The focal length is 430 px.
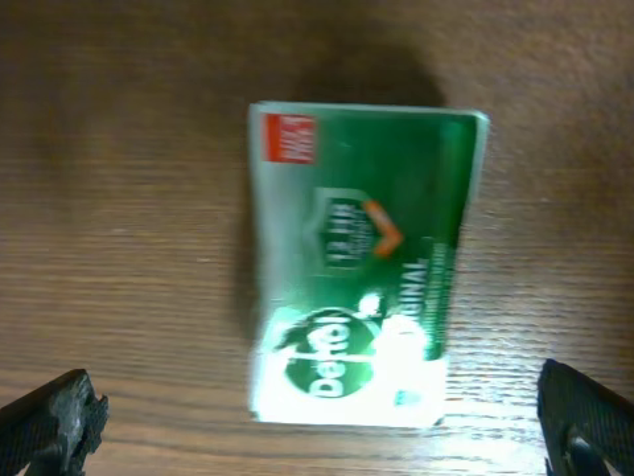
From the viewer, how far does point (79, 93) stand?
0.127m

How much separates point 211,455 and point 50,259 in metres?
0.092

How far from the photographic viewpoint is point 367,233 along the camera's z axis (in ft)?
0.340

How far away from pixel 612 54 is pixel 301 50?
0.086m

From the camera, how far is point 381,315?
0.357 ft

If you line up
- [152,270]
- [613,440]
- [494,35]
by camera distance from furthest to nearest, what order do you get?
[152,270] > [494,35] > [613,440]

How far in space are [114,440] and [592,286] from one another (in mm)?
176

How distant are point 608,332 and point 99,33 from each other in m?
0.184

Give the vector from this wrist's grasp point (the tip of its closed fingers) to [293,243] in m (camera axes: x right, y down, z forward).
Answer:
(-0.001, -0.033, 0.011)

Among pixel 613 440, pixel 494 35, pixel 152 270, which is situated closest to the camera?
pixel 613 440

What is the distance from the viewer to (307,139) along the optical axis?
10.1cm

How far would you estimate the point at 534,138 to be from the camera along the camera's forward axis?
12.7 centimetres

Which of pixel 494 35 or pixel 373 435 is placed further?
pixel 373 435

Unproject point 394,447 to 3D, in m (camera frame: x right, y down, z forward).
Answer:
(0.028, 0.076, 0.156)

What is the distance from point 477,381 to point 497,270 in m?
0.040

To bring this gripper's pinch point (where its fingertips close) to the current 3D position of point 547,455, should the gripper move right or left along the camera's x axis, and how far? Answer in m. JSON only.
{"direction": "right", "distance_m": 0.049}

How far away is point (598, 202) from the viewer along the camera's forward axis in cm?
13.2

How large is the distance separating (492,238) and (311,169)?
0.067 meters

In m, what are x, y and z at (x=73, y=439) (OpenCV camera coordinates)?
(-0.047, 0.039, 0.081)

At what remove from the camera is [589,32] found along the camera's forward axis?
0.120 metres

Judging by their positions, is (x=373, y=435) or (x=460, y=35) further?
(x=373, y=435)

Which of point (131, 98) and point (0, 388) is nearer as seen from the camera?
point (131, 98)

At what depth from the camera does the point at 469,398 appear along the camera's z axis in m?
0.150

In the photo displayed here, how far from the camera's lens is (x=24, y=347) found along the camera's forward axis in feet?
0.490

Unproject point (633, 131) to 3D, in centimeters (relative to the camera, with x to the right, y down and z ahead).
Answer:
(9.1, -3.1, 12.6)

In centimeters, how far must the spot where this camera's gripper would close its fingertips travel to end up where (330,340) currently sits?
2.0

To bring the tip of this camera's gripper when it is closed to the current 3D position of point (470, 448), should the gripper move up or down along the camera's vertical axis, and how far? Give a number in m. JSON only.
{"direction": "down", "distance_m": 0.041}
